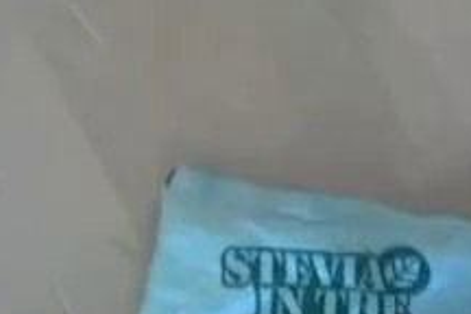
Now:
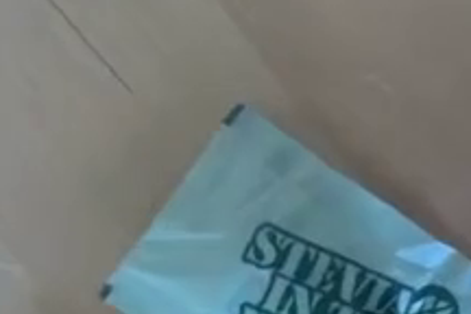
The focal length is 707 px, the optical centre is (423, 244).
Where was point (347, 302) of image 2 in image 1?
moved
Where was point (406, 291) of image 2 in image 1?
moved
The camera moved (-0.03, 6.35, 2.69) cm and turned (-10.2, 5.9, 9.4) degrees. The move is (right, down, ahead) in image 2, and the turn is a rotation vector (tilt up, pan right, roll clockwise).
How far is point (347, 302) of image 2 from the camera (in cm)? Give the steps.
In image 1: it moved, so can't triangulate
Estimated depth ≈ 10.2 cm
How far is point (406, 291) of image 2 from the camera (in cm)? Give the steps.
In image 1: it moved, so can't triangulate
Estimated depth ≈ 10.2 cm
